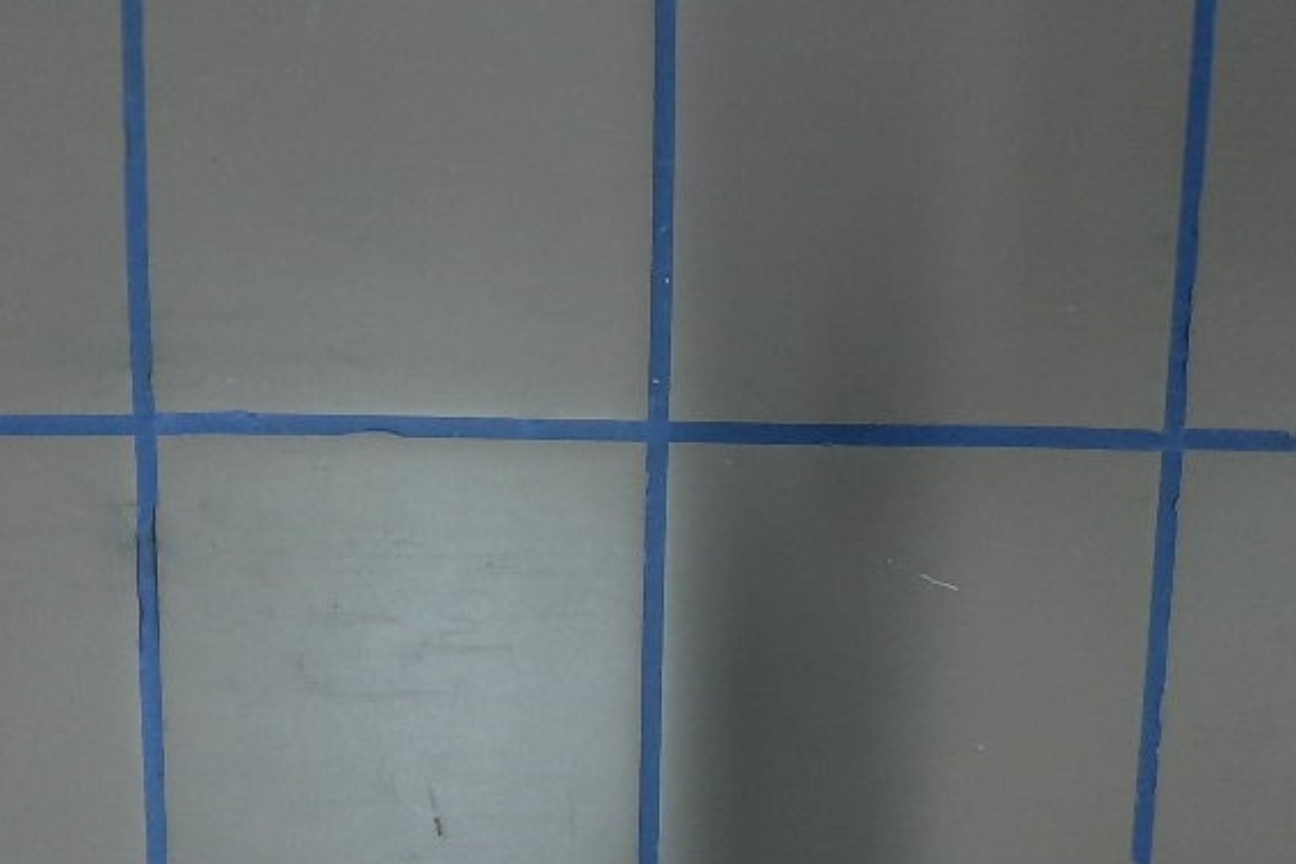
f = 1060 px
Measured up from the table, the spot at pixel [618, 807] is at 0.0 centimetres.
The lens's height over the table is 49.7 centimetres.
